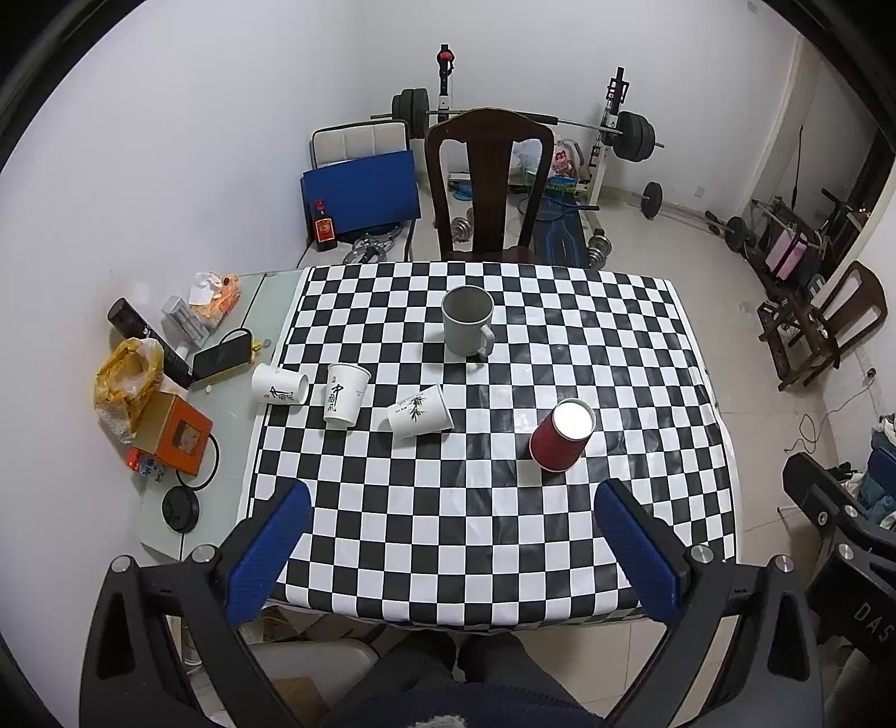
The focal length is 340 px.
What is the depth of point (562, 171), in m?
1.81
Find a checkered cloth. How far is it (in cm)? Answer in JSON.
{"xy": [449, 529], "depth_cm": 49.2}
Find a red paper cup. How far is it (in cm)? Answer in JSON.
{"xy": [558, 441], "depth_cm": 46.2}
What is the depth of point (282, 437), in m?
0.57
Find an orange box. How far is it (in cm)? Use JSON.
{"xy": [172, 430], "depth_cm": 46.0}
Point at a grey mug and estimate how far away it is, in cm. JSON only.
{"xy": [468, 307], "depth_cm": 61.1}
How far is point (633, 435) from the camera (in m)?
0.56
